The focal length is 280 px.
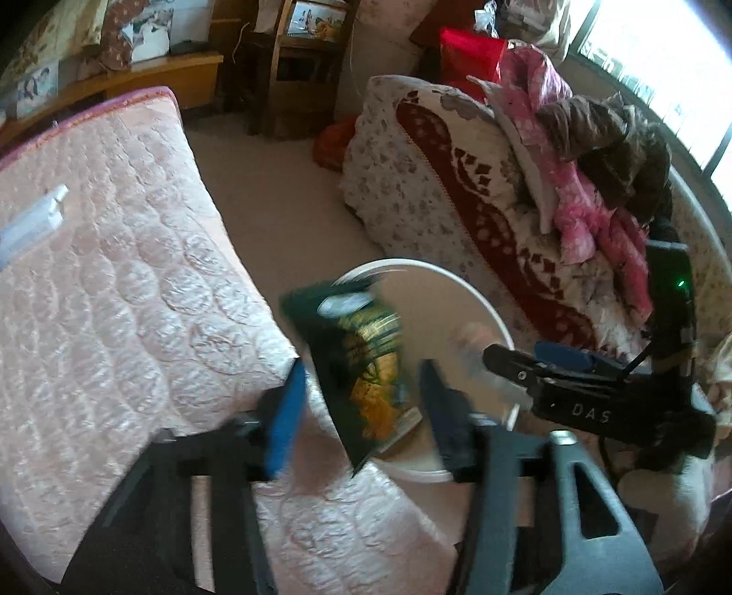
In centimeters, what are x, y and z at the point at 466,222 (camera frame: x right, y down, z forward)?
(21.3, -15.8, 53.5)

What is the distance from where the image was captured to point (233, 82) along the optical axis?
103.6cm

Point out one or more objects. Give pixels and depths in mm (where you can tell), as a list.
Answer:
- sofa (435, 192): 594 mm
- pink quilted bed (115, 298)
- white strip (32, 224)

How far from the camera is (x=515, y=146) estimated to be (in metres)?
0.481

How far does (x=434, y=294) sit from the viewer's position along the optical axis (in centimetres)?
38.6

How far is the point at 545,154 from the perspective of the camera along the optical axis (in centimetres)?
41.7

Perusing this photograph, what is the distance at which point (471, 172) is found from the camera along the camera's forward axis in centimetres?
50.8

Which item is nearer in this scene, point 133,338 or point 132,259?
point 133,338

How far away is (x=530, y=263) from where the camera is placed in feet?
1.525

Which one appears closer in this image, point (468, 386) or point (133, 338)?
point (133, 338)

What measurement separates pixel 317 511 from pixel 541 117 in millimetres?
657

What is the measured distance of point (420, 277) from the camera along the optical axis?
36.8 centimetres

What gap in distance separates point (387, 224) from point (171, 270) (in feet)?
2.273

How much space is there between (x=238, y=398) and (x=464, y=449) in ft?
0.388

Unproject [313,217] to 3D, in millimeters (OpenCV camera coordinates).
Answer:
(-160, -270, 893)

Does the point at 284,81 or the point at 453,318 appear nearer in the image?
the point at 453,318

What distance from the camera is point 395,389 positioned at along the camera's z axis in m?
0.101

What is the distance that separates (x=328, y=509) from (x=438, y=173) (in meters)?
0.611
